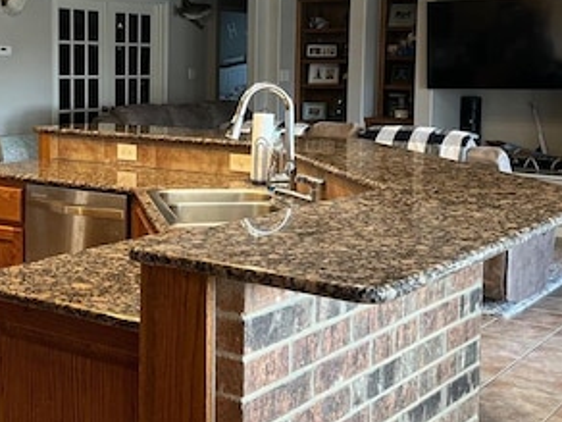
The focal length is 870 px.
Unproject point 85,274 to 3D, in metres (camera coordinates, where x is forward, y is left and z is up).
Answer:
(1.97, 0.44, -0.14)

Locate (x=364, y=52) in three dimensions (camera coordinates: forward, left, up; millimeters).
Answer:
(8445, -799, 1520)

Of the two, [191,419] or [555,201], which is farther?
[555,201]

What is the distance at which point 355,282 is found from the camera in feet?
4.25

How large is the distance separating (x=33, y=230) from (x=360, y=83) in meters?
5.16

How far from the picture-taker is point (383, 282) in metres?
1.30

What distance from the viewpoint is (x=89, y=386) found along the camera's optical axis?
68.5 inches

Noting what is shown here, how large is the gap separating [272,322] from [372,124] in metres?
7.12

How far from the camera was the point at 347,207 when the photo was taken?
6.62ft

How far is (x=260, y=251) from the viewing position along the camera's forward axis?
4.87ft

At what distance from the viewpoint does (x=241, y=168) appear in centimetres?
385

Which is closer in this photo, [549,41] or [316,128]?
[316,128]

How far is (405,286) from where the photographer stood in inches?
52.2

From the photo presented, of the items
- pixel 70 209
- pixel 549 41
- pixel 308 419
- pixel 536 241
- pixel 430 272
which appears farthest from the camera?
pixel 549 41

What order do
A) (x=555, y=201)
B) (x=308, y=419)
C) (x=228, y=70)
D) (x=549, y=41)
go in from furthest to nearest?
(x=228, y=70) > (x=549, y=41) > (x=555, y=201) > (x=308, y=419)

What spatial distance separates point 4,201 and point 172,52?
5981 millimetres

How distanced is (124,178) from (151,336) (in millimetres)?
2425

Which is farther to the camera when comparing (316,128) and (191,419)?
(316,128)

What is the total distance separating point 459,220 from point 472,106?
6669 millimetres

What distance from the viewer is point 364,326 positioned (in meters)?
1.88

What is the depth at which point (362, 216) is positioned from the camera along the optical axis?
74.3 inches

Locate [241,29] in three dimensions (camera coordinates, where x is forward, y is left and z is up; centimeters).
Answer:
(1086, 49, 227)

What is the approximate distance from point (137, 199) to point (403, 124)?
5.29 m
